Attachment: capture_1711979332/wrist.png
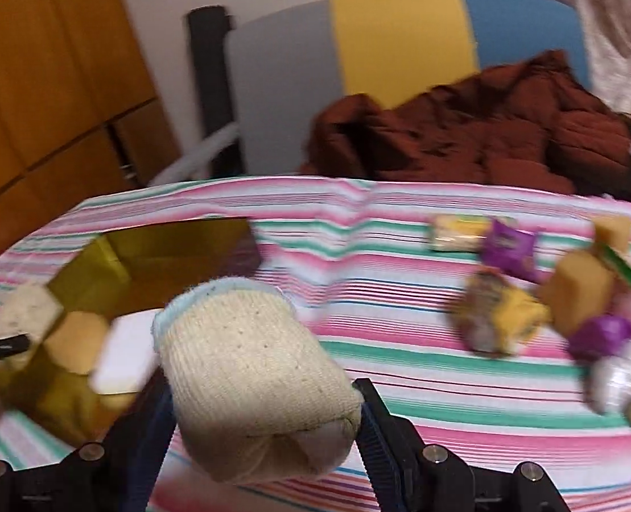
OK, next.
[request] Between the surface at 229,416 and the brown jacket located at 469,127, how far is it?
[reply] 941 mm
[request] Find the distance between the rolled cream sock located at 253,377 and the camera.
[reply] 94 mm
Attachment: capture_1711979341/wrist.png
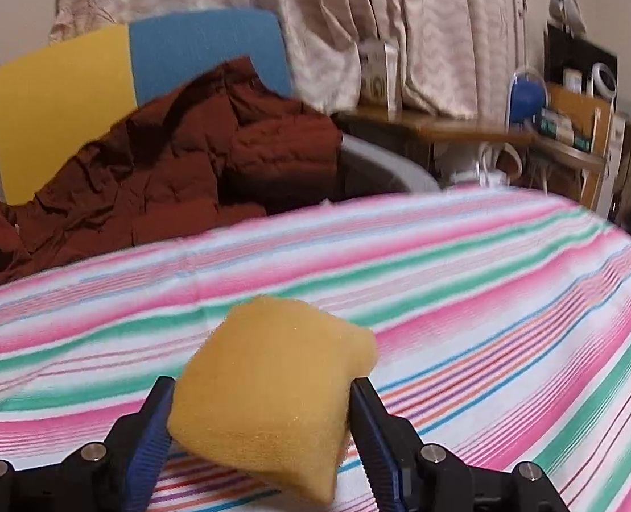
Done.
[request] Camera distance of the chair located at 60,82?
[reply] 587 mm
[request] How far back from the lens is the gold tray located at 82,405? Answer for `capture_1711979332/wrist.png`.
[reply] 246 mm
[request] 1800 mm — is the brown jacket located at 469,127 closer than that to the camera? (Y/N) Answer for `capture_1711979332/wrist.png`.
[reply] Y
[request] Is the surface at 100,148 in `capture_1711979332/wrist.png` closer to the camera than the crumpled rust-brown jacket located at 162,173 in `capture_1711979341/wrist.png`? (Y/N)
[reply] N
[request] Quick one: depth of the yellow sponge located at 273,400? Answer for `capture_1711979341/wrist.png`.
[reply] 92 mm
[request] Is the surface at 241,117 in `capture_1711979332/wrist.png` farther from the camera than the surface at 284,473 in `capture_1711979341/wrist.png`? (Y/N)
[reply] Y
